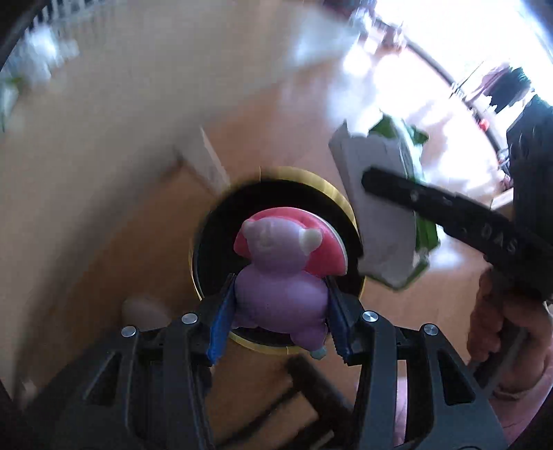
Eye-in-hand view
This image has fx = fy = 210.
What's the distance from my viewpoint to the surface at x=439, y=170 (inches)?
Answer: 32.9 in
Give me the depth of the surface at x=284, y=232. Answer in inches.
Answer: 3.4 in
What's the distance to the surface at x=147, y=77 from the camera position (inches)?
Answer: 3.6 in
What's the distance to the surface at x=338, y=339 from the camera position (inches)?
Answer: 2.9 in
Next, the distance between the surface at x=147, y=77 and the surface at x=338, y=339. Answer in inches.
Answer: 6.9 in
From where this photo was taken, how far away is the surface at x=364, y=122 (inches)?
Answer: 30.0 in
